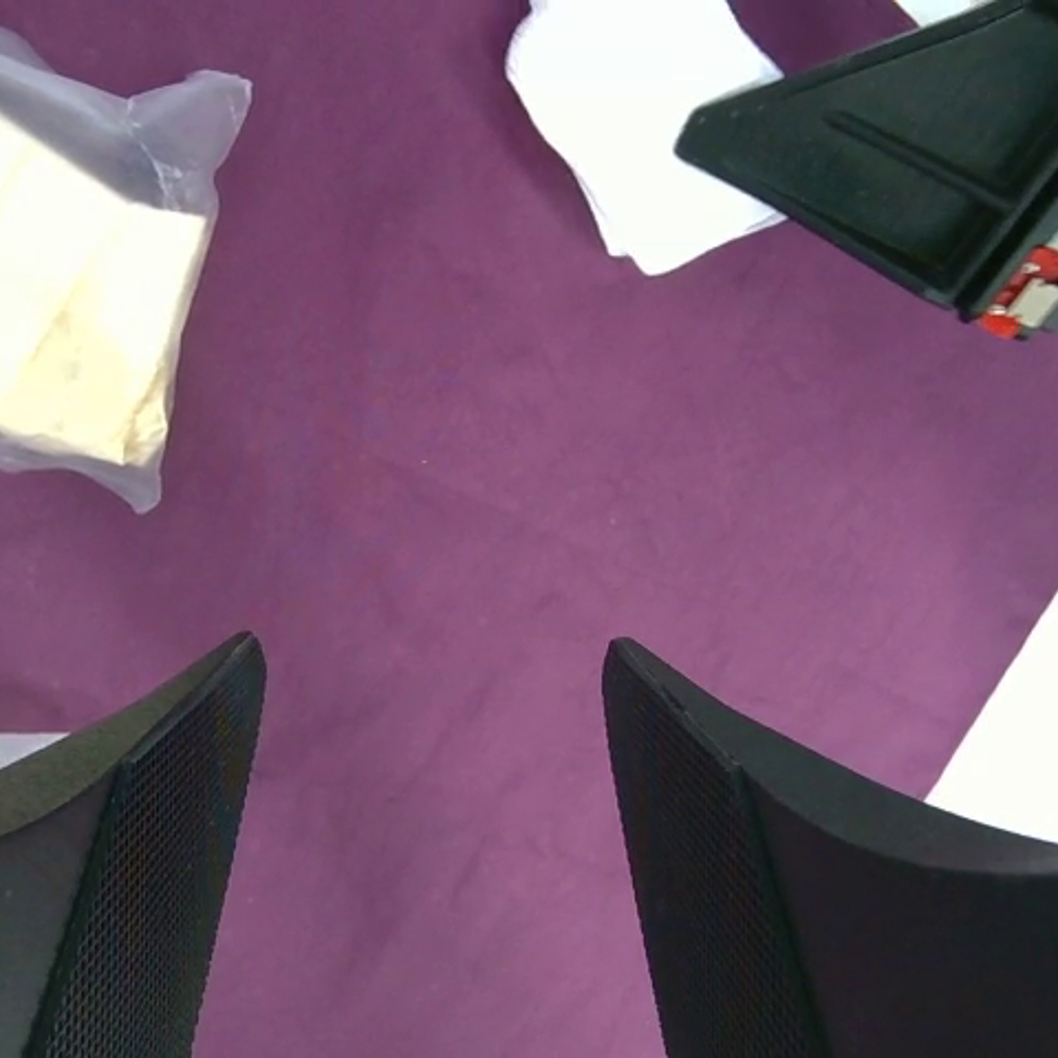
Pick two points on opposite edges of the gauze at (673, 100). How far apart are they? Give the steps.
Actual size ≈ 6.2 cm
Edges: (566, 160), (760, 52)
Size in the image = √((760 - 566)² + (160 - 52)²) = 222 px
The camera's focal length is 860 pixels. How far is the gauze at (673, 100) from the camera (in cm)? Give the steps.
Distance from the camera = focal length · actual size / size in the image = 860 · 6.2 / 222 = 24.0 cm
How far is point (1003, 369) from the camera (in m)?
0.32
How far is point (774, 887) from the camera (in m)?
0.07
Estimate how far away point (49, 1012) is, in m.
0.07
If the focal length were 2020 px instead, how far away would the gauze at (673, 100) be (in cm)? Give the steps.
Distance from the camera = focal length · actual size / size in the image = 2020 · 6.2 / 222 = 56.4 cm
